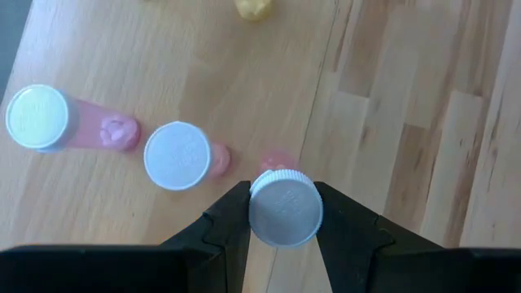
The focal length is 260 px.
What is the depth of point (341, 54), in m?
0.31
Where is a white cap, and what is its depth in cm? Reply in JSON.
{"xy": [286, 208], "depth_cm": 8.9}
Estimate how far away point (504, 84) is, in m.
0.29
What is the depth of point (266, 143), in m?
0.16
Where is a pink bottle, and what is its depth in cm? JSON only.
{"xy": [54, 122], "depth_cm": 10.5}
